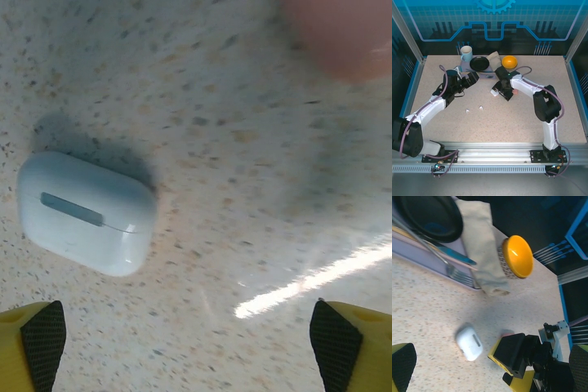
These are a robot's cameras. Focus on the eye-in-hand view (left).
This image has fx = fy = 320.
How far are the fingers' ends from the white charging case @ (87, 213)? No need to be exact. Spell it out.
fifty-five millimetres
